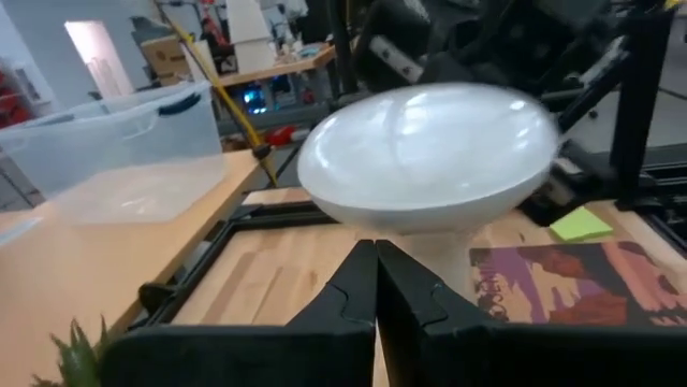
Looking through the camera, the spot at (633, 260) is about 441 mm away.
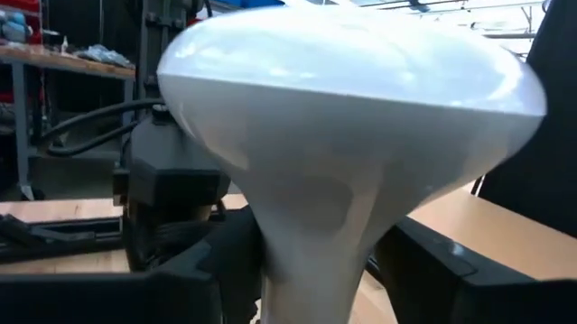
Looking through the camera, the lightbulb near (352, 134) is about 59 mm away.
